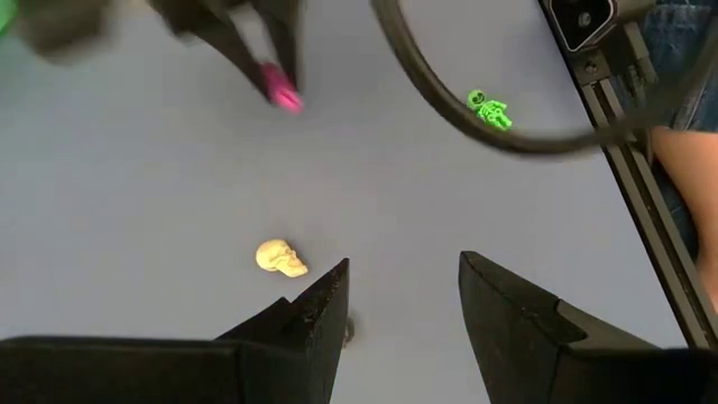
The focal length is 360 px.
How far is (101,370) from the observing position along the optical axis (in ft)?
0.12

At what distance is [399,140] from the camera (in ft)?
0.83

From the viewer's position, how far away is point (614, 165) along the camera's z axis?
9.48 inches

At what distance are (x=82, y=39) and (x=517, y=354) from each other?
0.603 ft

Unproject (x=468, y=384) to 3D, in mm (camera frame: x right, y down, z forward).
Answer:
(68, 114, 231)

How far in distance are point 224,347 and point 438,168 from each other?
226mm

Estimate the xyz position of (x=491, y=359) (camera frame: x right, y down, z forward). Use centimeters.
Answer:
(2.9, 3.5, 8.2)

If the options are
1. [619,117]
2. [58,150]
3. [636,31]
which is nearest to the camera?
[636,31]

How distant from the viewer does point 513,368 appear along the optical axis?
73 millimetres

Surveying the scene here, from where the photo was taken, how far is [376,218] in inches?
9.74

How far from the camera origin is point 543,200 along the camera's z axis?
24.1cm

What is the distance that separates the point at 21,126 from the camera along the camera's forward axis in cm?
27.5

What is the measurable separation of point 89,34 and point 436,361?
24.7cm

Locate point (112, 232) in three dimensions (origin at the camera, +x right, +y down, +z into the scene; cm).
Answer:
(-17.9, 2.0, 25.9)

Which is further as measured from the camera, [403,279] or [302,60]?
[302,60]

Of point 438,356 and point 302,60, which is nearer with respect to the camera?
point 438,356

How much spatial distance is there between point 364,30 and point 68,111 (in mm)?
232

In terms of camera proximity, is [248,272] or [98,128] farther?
[98,128]

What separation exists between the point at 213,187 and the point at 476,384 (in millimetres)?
220

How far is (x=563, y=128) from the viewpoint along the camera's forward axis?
24.6 cm

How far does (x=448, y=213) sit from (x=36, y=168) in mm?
305

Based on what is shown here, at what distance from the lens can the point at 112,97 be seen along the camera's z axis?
0.894 feet

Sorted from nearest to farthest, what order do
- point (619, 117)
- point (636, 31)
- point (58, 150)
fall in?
1. point (636, 31)
2. point (619, 117)
3. point (58, 150)
